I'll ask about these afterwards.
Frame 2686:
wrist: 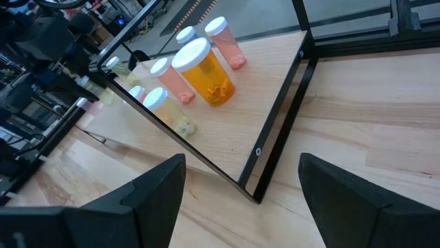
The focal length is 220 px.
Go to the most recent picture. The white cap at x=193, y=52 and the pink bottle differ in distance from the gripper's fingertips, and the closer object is the white cap.
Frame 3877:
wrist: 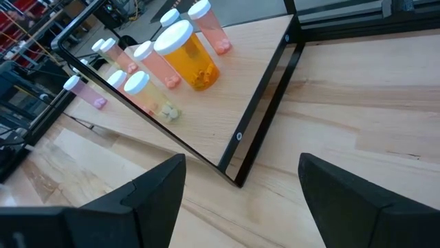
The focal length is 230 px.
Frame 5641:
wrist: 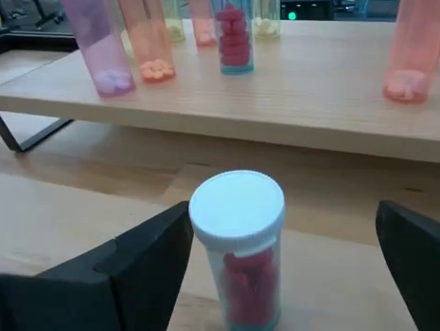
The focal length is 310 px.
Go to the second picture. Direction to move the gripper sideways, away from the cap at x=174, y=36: right.
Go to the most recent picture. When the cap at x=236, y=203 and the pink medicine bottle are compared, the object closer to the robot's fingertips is the cap.
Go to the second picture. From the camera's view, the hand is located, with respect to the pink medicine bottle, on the right.
